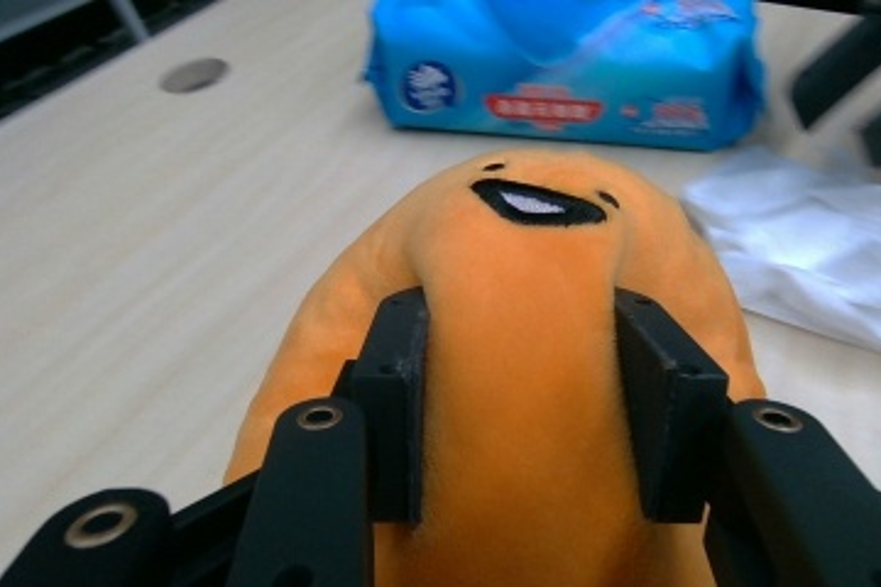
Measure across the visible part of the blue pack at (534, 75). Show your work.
Actual size ≈ 20.3 cm
Edges: (365, 75), (762, 75)
Size in the image = 762 − 365 = 397 px
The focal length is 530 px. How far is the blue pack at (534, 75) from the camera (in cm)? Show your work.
Depth = focal length × actual size / size in the image = 530 × 20.3 / 397 = 27.1 cm
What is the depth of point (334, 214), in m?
0.277
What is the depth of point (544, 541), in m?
0.082
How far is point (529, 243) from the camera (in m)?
0.095
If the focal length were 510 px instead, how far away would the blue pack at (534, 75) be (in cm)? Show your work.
Depth = focal length × actual size / size in the image = 510 × 20.3 / 397 = 26.1 cm
